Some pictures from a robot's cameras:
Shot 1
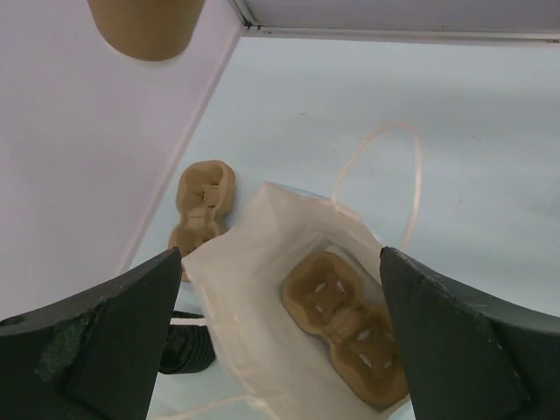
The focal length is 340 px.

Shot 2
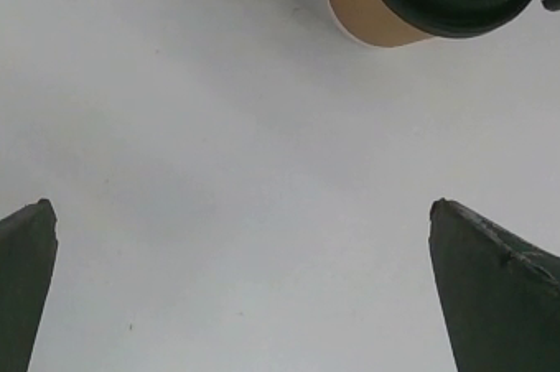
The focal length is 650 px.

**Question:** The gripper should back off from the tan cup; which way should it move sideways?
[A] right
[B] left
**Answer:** B

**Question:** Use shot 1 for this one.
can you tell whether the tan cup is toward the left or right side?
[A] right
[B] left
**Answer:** B

